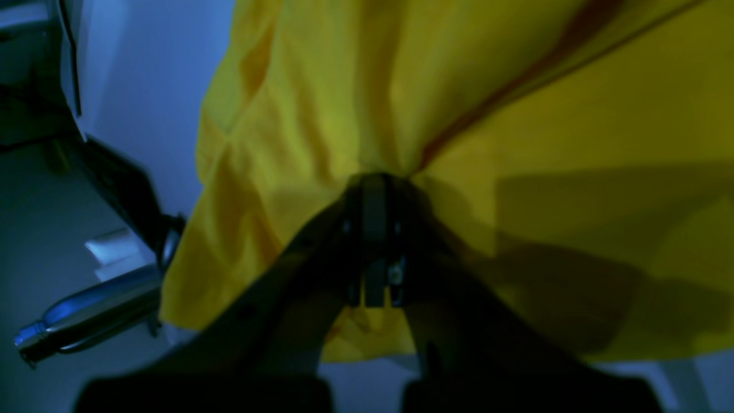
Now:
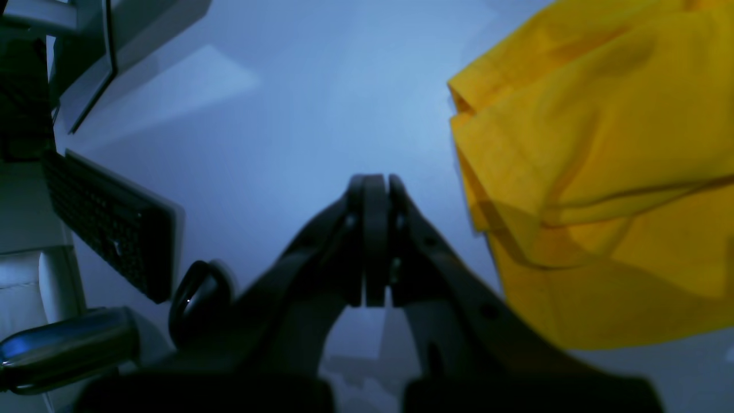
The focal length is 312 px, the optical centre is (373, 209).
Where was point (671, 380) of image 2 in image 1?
hidden
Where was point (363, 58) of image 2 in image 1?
out of view
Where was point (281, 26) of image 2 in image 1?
out of view
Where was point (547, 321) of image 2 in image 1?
hidden
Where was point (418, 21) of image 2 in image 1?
out of view
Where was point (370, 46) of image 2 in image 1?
out of view
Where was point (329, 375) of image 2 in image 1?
hidden
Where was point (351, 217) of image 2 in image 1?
on the gripper
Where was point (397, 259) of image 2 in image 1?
on the gripper
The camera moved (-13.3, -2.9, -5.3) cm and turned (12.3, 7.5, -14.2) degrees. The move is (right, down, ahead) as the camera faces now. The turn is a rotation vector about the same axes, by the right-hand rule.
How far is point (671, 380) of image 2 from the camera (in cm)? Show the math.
Same point in image 1: hidden, so can't triangulate
Estimated depth ≈ 13.8 cm
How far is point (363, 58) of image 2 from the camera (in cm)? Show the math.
Same point in image 1: out of view, so can't triangulate
Estimated depth ≈ 21.4 cm
